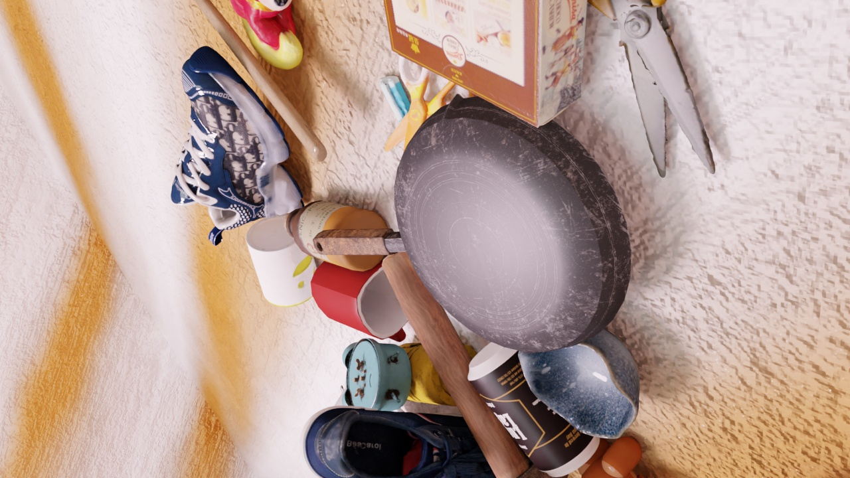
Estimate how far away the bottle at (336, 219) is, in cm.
70.9
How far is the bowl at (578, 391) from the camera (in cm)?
50.7
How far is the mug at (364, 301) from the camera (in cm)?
72.8
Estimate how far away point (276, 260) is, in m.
0.809
